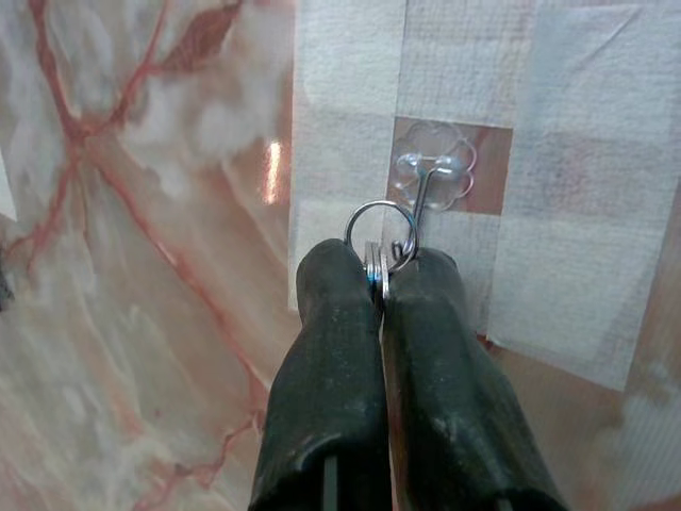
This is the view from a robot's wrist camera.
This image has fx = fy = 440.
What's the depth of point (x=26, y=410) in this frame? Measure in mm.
about 323 mm

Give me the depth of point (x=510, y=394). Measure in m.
about 0.06 m

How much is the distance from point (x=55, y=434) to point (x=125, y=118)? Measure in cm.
about 26 cm

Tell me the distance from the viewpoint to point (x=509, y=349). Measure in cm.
about 12 cm

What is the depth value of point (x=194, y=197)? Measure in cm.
about 16 cm

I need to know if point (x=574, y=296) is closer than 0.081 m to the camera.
no

